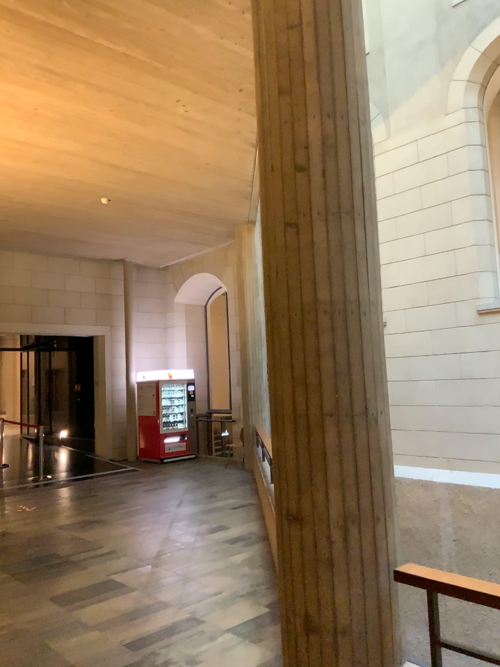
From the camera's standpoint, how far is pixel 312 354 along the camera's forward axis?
2.34 m

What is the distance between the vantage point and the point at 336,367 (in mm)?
2312

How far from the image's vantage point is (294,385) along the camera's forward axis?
2.39 m

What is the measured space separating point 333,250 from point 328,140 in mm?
484

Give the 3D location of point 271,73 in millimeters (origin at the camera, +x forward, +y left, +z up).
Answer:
(2555, -101, 1168)

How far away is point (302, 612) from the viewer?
2293 mm

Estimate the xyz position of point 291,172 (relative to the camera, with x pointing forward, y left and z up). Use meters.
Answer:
(2.44, -0.19, 0.68)

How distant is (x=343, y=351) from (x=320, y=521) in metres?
0.70

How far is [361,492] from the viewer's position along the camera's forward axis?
7.49ft

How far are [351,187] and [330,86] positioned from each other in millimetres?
465

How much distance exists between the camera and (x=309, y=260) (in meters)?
2.37

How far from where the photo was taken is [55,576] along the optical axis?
4.83 meters

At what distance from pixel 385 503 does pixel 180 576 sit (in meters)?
3.03

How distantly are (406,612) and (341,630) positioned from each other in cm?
45

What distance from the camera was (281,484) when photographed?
94.9 inches

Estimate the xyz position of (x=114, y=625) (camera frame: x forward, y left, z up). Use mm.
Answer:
(3908, 948, -2109)

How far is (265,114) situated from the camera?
258 centimetres
